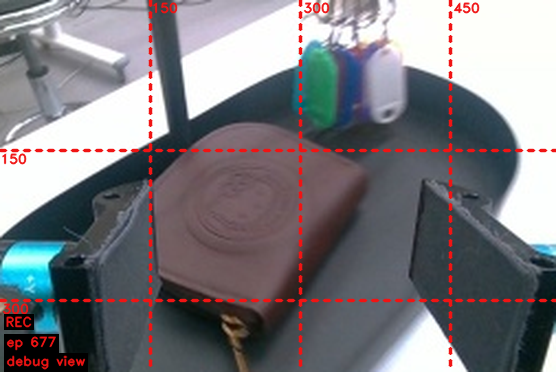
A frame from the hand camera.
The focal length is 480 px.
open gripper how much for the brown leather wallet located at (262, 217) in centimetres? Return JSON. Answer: {"value_cm": 8.8}
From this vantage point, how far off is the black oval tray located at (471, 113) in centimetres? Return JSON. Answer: {"value_cm": 27.2}
